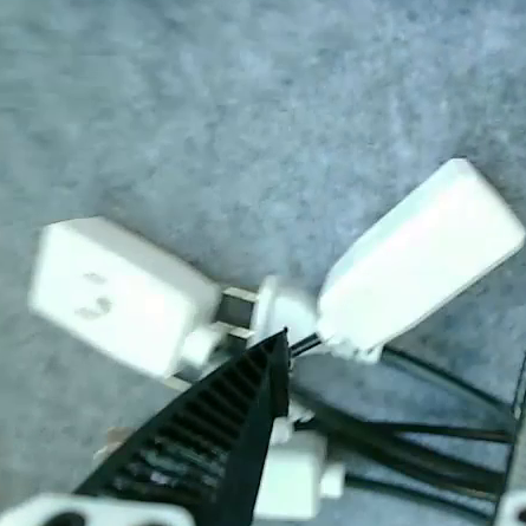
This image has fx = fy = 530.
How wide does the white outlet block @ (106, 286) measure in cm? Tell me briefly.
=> About 3.3 cm, judging by the image.
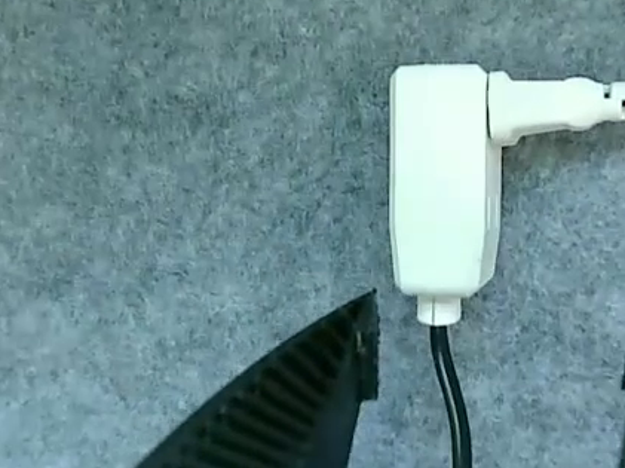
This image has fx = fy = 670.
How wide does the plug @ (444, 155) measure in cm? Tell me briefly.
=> About 2.3 cm, judging by the image.
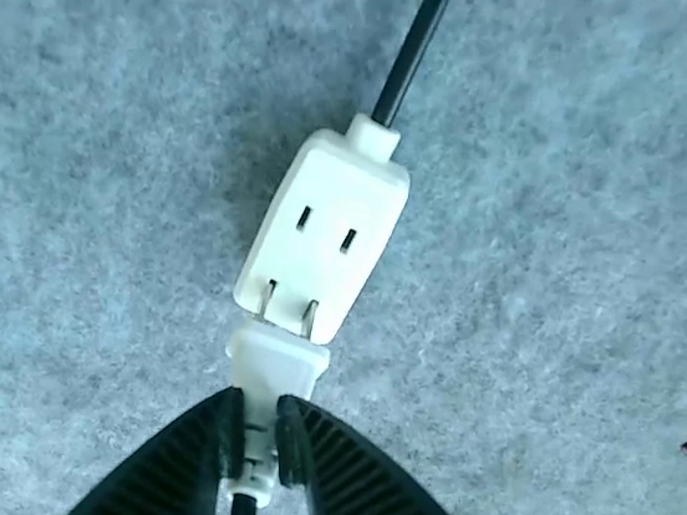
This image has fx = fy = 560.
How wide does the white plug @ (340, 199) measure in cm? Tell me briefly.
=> About 2.9 cm, judging by the image.
